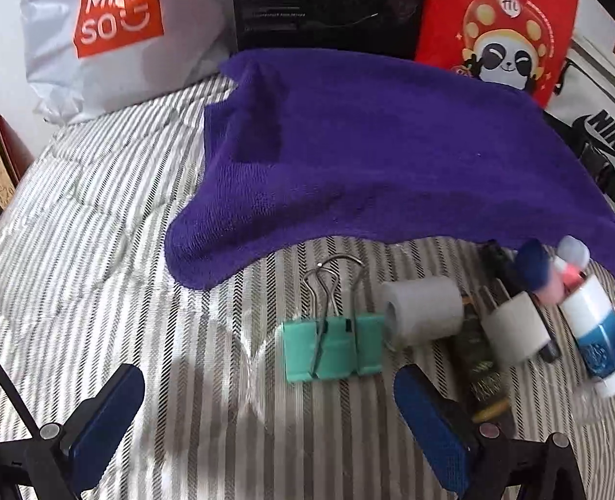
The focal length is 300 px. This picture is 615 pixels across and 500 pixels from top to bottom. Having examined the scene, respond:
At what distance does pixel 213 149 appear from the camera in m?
0.158

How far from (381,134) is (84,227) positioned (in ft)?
0.741

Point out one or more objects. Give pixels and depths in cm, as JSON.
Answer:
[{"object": "purple towel", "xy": [372, 162], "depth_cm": 19.4}, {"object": "green binder clip", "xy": [330, 350], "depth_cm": 11.4}, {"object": "dark tube", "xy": [481, 362], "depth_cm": 11.5}, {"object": "white roll", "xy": [420, 308], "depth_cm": 11.2}]

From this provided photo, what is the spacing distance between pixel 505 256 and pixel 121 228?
229 millimetres

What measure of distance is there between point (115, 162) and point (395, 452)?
0.267 m

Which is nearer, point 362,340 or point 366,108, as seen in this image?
point 362,340

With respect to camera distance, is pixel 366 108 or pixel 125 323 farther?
pixel 366 108

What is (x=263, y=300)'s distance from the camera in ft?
0.451

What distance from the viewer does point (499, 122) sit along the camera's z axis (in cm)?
26.9

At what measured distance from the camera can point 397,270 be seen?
151 millimetres

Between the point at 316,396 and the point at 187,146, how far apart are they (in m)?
0.194

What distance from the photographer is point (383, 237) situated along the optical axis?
15.8 centimetres

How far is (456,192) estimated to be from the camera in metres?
0.139

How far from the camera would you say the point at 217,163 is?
137 mm

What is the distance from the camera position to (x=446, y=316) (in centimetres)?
11.3

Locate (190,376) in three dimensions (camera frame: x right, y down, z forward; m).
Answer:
(-0.050, 0.055, 0.114)

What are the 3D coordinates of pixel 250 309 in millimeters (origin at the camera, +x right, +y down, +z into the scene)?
(-26, 27, 134)

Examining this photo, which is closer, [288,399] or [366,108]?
[288,399]
